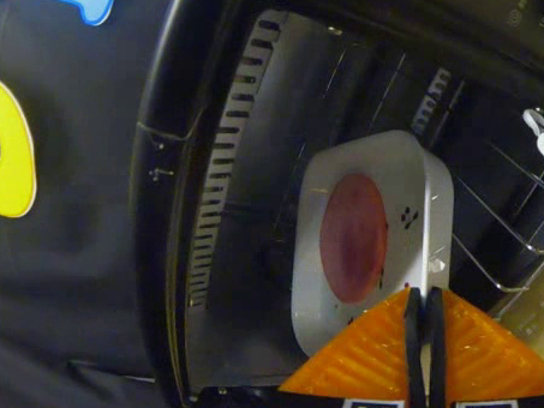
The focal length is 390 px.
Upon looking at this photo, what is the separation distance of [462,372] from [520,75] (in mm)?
108

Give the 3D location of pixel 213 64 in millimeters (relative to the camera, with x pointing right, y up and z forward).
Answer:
(-17, 38, 90)

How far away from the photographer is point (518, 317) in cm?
18.6

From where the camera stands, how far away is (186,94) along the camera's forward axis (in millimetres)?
95

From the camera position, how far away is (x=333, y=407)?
0.07 meters

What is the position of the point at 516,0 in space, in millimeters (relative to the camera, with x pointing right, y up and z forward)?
(64, 65, 77)

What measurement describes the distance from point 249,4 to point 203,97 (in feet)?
0.10

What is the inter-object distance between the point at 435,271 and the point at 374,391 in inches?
2.58

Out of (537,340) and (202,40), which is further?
(537,340)

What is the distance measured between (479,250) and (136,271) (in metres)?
0.15

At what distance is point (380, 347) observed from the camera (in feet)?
0.35

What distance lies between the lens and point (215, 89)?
0.10 metres

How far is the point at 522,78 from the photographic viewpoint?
0.324 feet

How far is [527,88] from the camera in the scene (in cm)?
10.2

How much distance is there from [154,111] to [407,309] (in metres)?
0.10

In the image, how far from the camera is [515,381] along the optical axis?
0.249 ft

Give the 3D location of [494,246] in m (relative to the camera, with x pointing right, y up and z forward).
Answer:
(0.099, -0.026, 0.157)

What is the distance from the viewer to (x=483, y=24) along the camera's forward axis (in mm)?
83

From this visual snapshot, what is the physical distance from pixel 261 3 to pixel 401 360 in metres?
0.11

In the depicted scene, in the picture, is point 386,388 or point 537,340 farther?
point 537,340

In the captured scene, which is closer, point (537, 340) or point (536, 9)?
point (536, 9)
